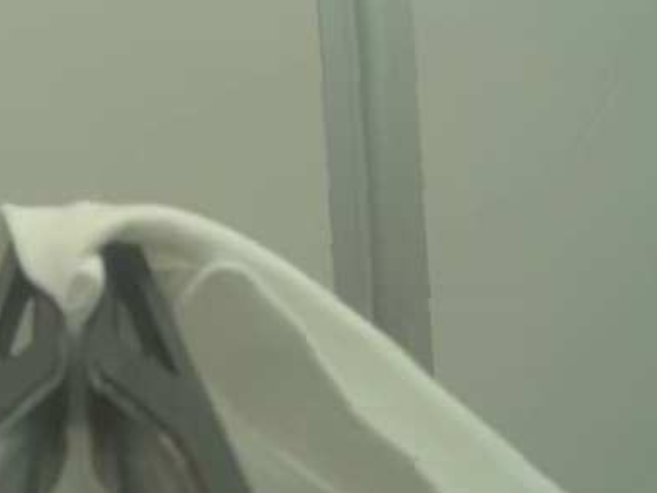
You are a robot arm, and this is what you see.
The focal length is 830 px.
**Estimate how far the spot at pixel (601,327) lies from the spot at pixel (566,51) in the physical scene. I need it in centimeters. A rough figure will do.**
Around 17 cm.

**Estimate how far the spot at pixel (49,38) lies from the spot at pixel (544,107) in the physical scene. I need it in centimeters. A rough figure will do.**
Around 29 cm.

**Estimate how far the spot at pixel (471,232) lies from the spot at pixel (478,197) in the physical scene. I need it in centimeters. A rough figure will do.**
Around 2 cm.

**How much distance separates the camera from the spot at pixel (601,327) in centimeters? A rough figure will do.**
Around 56 cm.

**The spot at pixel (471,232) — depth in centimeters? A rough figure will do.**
Around 50 cm.

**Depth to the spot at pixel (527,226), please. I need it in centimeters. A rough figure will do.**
Around 52 cm.

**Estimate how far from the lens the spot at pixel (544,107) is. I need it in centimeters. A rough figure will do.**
Around 52 cm.

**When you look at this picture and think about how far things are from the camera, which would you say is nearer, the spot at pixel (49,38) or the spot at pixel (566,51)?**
The spot at pixel (49,38).

